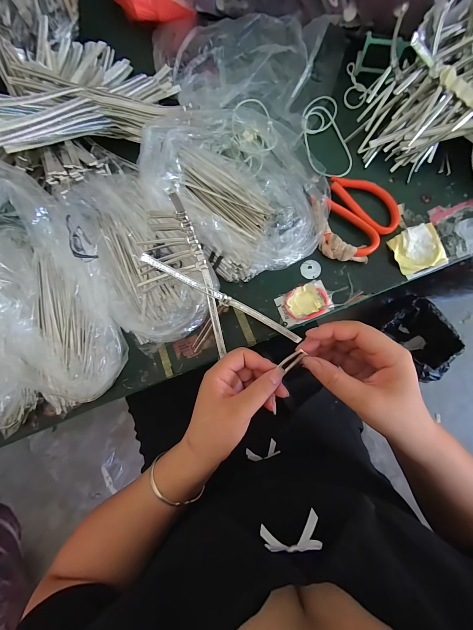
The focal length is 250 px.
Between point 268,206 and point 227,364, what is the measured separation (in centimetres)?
19.1

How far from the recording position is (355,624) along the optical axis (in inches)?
6.09

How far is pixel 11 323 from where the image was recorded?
28.2 centimetres

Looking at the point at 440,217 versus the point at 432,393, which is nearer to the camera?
the point at 440,217

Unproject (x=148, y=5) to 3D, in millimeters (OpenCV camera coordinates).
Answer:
(-116, -407, 334)

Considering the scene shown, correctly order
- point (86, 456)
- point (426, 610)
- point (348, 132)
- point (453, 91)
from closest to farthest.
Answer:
point (426, 610), point (453, 91), point (348, 132), point (86, 456)

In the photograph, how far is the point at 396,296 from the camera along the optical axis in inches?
35.68

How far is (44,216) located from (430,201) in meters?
0.439

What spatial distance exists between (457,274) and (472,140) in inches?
22.32

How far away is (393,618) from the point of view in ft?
0.469

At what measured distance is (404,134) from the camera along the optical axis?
0.971 feet

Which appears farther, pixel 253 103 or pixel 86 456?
pixel 86 456

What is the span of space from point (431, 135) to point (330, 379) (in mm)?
303

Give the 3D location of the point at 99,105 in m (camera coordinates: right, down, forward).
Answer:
(-0.168, -0.257, 0.311)

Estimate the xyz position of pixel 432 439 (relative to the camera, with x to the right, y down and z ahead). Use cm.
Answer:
(17.4, 11.0, 22.5)

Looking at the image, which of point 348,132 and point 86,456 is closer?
point 348,132

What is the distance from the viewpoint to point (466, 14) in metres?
0.256

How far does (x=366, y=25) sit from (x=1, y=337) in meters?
0.543

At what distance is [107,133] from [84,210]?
12.2cm

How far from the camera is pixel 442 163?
0.310 meters

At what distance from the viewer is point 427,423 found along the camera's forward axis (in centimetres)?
22.5

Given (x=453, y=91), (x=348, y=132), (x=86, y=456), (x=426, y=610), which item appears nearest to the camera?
(x=426, y=610)

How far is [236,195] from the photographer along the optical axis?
31.1 cm
